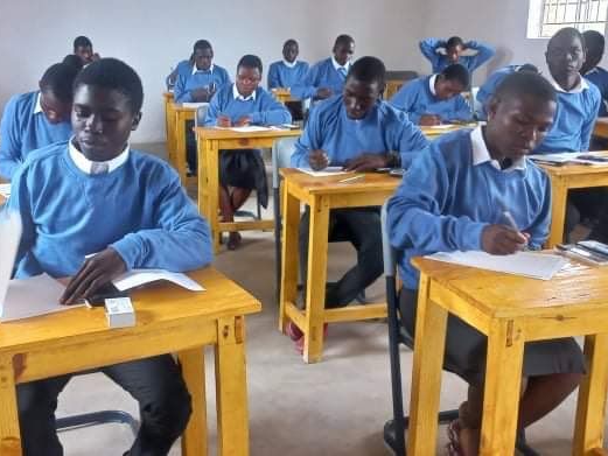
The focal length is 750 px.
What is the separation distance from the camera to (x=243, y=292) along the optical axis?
1644mm

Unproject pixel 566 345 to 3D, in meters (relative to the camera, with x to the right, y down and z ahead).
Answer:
(0.67, 0.30, 2.01)

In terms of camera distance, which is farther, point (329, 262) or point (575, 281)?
point (329, 262)

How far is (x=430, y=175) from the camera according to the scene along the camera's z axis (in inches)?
84.6

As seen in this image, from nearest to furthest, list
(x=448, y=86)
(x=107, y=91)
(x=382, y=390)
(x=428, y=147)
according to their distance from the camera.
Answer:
(x=107, y=91) → (x=428, y=147) → (x=382, y=390) → (x=448, y=86)

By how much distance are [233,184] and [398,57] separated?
577 centimetres

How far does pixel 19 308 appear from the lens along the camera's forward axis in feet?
4.88

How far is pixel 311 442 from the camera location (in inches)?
96.3

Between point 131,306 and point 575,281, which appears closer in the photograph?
point 131,306

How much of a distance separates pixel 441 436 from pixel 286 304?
1.00 meters

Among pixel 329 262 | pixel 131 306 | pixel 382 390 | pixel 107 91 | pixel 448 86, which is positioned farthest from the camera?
pixel 448 86

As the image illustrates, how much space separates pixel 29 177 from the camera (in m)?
1.81

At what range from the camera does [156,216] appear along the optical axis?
189 cm

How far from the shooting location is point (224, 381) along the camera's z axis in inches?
64.0

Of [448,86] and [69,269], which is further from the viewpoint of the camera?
[448,86]

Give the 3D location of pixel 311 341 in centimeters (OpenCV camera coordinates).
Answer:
(3, 46, 305)

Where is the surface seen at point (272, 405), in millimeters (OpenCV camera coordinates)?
(-113, 630, 2678)

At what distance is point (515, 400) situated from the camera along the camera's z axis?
1.75 m

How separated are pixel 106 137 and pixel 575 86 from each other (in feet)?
9.90

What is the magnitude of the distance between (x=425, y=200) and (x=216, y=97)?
3.60 m

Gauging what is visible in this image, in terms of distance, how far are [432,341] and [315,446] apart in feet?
2.11

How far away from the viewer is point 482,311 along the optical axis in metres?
1.68

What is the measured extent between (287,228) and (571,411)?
1.29 meters
